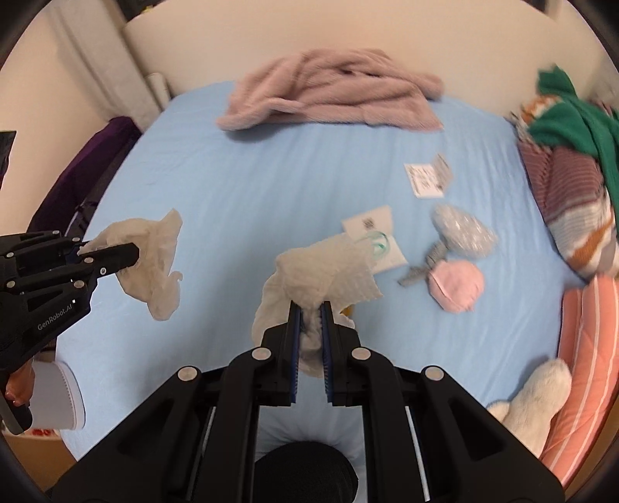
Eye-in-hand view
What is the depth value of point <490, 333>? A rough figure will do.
Estimated at 328 mm.
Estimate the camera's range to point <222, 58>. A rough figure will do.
Estimated at 643 mm.
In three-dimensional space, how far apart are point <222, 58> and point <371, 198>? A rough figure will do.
Roughly 797 mm.
